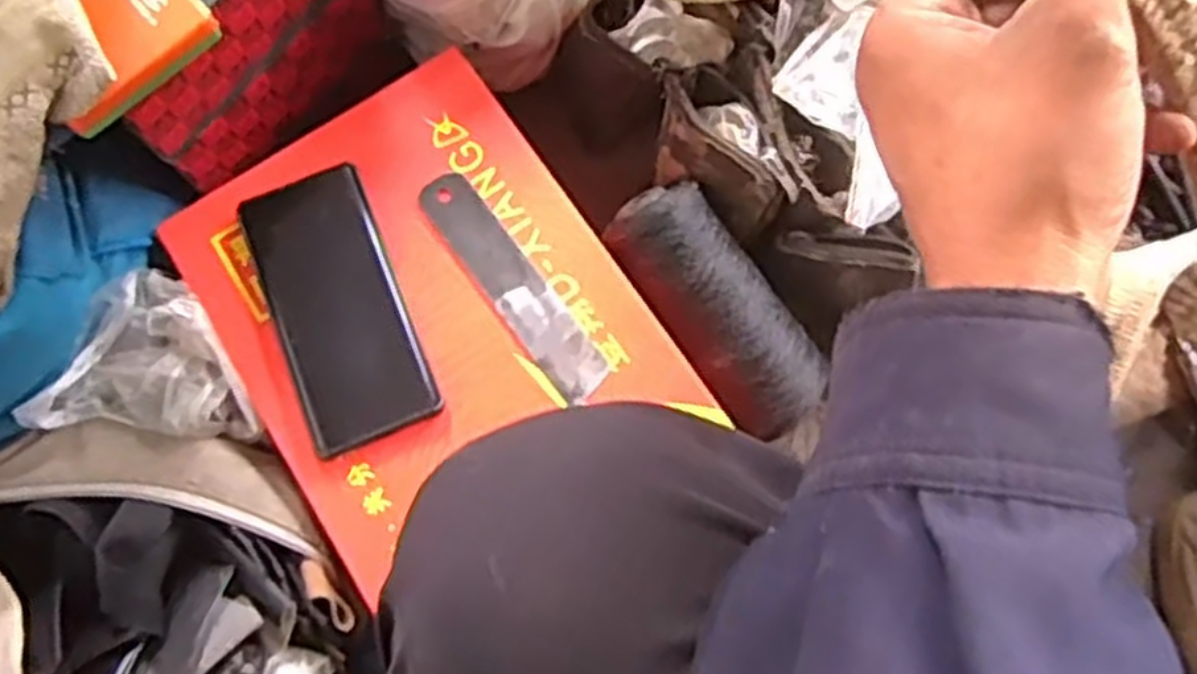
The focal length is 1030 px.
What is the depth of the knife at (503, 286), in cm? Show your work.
Edge pixels: (433, 179), (592, 393)
Actual size across the line of sight ≈ 15.9 cm
Size in the image = √((592 − 433)² + (393 − 179)²) = 267 px
Distance = focal length × actual size ÷ size in the image = 1030 × 15.9 ÷ 267 = 61.3 cm
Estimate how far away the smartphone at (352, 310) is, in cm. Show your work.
Edge pixels: (290, 183), (386, 437)
Actual size across the line of sight ≈ 16.1 cm
Size in the image = √((386 − 290)² + (437 − 183)²) = 272 px
Distance = focal length × actual size ÷ size in the image = 1030 × 16.1 ÷ 272 = 61.0 cm
